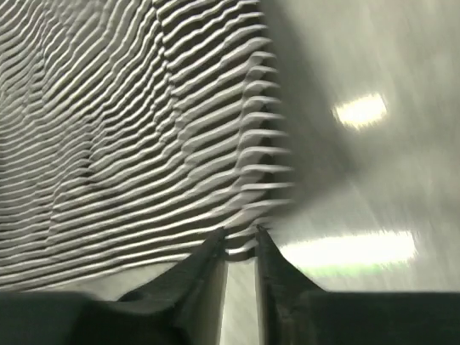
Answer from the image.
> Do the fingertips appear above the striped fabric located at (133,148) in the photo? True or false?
false
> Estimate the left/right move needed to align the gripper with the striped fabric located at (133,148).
left 0.096 meters
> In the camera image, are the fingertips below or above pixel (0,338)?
above
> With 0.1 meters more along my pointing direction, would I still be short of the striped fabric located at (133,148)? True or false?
true
